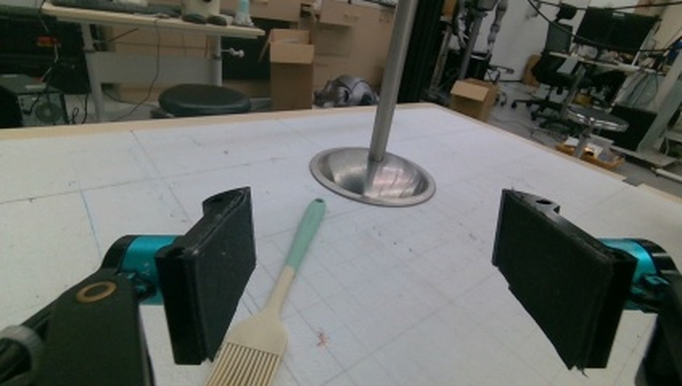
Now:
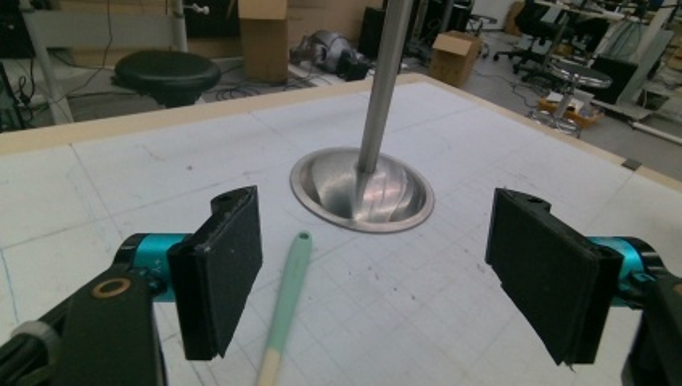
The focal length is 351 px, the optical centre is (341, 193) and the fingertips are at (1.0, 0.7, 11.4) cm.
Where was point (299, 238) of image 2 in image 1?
[315, 202]
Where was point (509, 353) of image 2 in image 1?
[491, 293]
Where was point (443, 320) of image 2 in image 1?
[435, 266]
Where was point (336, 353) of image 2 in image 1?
[341, 277]
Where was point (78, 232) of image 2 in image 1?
[137, 185]
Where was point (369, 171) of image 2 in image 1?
[378, 159]
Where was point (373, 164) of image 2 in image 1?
[382, 154]
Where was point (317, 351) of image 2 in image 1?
[325, 274]
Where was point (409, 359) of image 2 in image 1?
[402, 287]
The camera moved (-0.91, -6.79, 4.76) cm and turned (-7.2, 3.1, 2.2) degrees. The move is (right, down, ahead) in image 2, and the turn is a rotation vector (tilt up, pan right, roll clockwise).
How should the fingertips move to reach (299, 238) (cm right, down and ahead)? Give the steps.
In image 1: (315, 202)
Lens distortion: small
Without the rotation = (315, 202) rotated by (7.2, -3.1, -2.2) degrees = (295, 159)
Shift in y = 159 - 238 = -79 px
Pixels from centre = 159 - 193 = -34 px
Depth = (focal length · move down - pixels from centre · move ahead) / shift = (351 · (-6.79) - (-34) · 4.76) / (-79) = (-2383.29 - (-161.84)) / (-79) = -2221.45 / (-79) = 28.1 cm
Right of the camera = (x - centre x) · depth / focal length = (299 - 341) · 28.1 / 351 = -3.4 cm
Down from the camera = (y - centre y) · depth / focal length = (238 - 193) · 28.1 / 351 = 3.6 cm
From the fingertips = (right, down, depth) - fingertips = (-3.4, 3.6, 28.1) - (1.0, 0.7, 11.4) = (-4.4, 2.9, 16.7) cm
Between the fingers? no
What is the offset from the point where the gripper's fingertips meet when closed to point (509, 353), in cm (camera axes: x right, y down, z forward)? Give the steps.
In image 1: (491, 293)
Lens distortion: small
Without the rotation = (491, 293) rotated by (7.2, -3.1, -2.2) degrees = (468, 240)
Shift in y = 240 - 353 = -113 px
Pixels from centre = 240 - 193 = 47 px
Depth = (focal length · move down - pixels from centre · move ahead) / shift = (351 · (-6.79) - 47 · 4.76) / (-113) = (-2383.29 - 223.72) / (-113) = -2607.01 / (-113) = 23.1 cm
Right of the camera = (x - centre x) · depth / focal length = (509 - 341) · 23.1 / 351 = 11.1 cm
Down from the camera = (y - centre y) · depth / focal length = (353 - 193) · 23.1 / 351 = 10.5 cm
From the fingertips = (right, down, depth) - fingertips = (11.1, 10.5, 23.1) - (1.0, 0.7, 11.4) = (10.1, 9.8, 11.7) cm
Between the fingers? no
